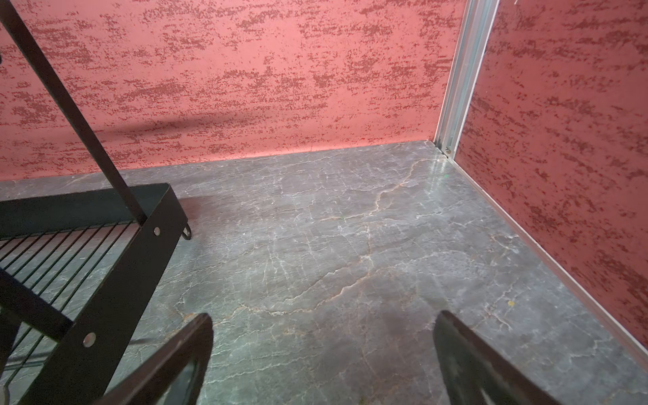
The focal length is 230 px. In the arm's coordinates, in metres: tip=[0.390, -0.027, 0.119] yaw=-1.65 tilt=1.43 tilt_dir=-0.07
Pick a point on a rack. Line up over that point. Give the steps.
Rack: pixel (115, 274)
Going straight down, the gripper lands: below the image
Gap right in the image ≈ -0.162 m
Gap up in the image ≈ 0.061 m
Image right, in the arm's axes = (cos(yaw), sin(yaw)) = (cos(-1.65), sin(-1.65)) = (-0.079, -0.997)
Image up, in the arm's axes = (-sin(yaw), cos(yaw)) = (0.997, -0.079)
Move = gap right * image right + gap up * image up = -0.162 * (-0.079, -0.997) + 0.061 * (0.997, -0.079) = (0.074, 0.157) m
New position = tip + move = (0.390, -0.027) + (0.074, 0.157) = (0.464, 0.130) m
Length of the move = sqrt(0.074^2 + 0.157^2) = 0.174 m
Already lined up (within 0.02 m)? 0.174 >= 0.02, so no
